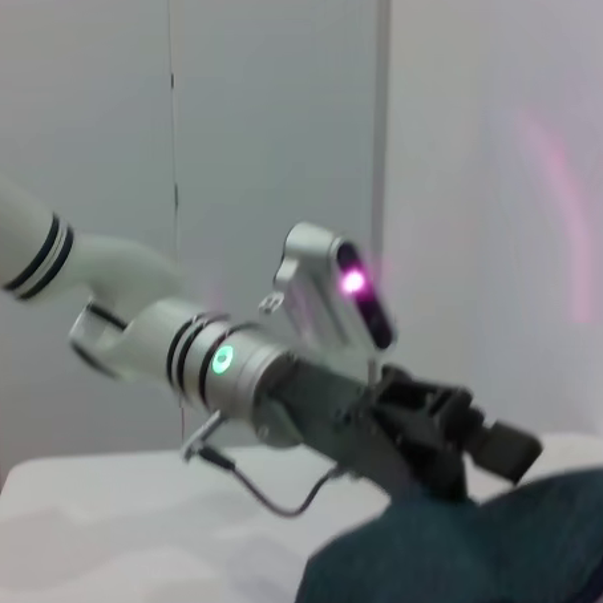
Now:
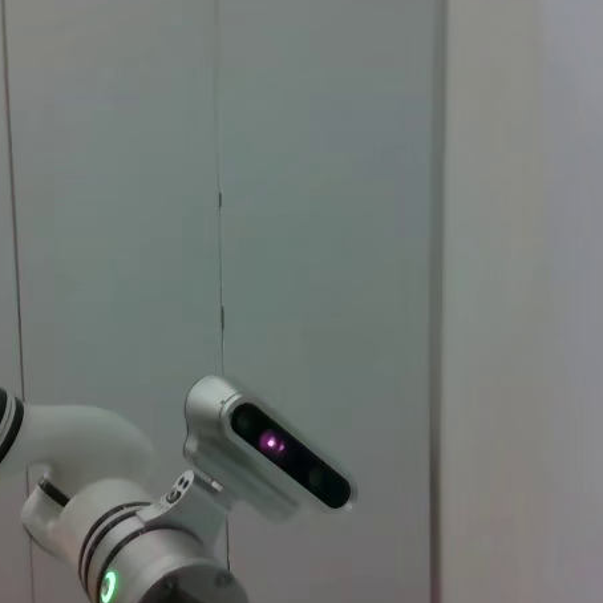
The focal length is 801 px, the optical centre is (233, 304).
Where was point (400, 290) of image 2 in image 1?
[345, 163]
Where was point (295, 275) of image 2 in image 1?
[246, 149]
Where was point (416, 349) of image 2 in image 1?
[359, 220]
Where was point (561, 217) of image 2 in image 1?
[497, 80]
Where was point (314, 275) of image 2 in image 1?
[264, 149]
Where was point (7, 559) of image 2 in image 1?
out of view
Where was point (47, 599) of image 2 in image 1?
[14, 461]
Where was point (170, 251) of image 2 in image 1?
[124, 126]
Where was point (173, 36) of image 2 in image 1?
out of view
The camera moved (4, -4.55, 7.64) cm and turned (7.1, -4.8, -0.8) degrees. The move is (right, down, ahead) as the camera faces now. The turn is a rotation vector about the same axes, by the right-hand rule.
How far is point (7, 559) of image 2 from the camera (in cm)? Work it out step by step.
In image 1: out of view, so can't triangulate
Estimated depth ~ 153.5 cm
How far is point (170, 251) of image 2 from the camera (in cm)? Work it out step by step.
In image 1: (124, 126)
Lens distortion: small
Corrected for the turn = (124, 126) rotated by (-7.1, 4.8, 0.8) degrees = (195, 228)
Disparity in x = 195 - 170 = 25 px
Pixels from centre = 195 - 233 = -38 px
Depth = (focal length * move right - pixels from centre * move ahead) / disparity = (801 * 4 - (-38) * 7.64) / 25 = (3204 - (-290.32)) / 25 = 3494.32 / 25 = 139.8 cm
